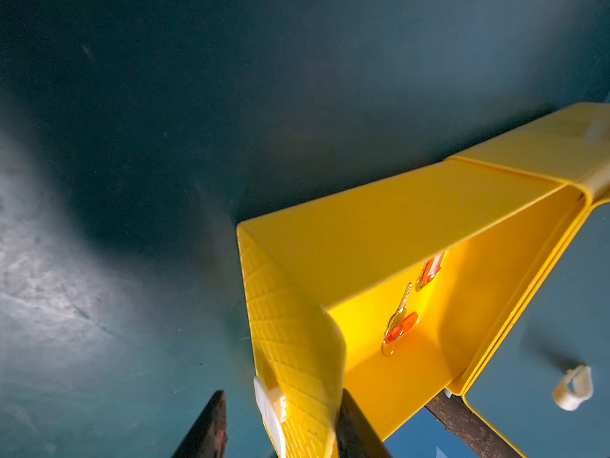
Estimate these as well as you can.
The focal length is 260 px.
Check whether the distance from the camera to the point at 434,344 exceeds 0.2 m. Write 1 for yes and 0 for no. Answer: 1
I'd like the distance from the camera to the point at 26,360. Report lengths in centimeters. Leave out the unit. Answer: 8.1
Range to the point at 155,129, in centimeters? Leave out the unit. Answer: 7.8
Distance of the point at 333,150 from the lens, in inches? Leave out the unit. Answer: 4.9
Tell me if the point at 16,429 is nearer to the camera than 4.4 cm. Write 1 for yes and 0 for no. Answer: 0
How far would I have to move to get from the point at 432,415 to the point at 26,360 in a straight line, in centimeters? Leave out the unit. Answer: 64.5
